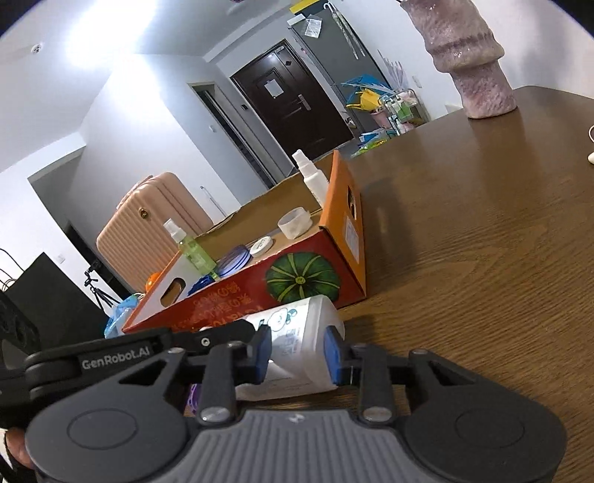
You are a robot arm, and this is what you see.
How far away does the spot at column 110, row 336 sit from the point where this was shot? 49 centimeters.
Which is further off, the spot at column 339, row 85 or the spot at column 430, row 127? The spot at column 339, row 85.
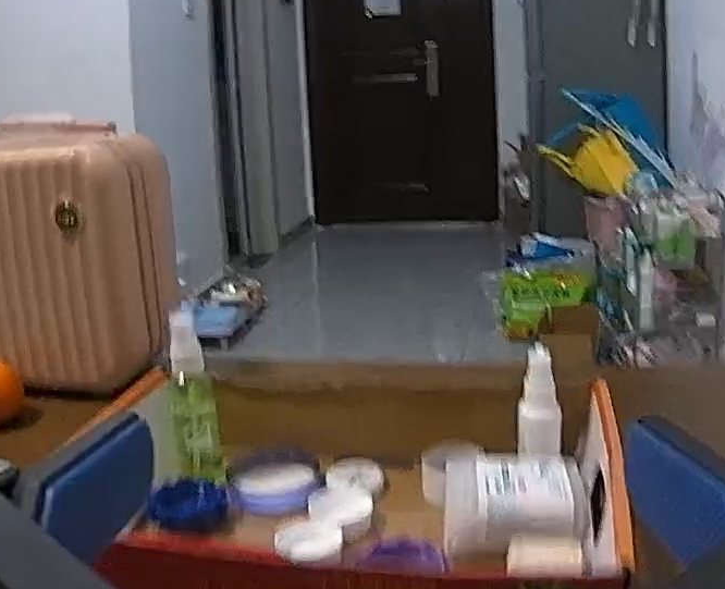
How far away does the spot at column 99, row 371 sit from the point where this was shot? 71 centimeters.
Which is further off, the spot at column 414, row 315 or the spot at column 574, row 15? The spot at column 414, row 315.
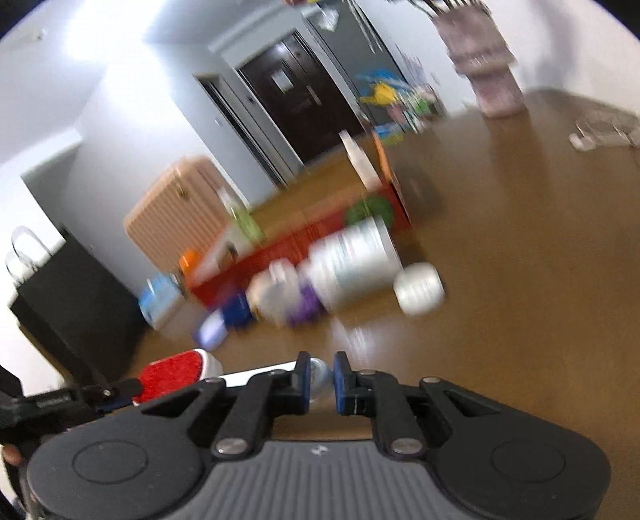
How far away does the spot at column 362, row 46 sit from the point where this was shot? 215 centimeters.
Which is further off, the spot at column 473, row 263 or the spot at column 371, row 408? The spot at column 473, row 263.
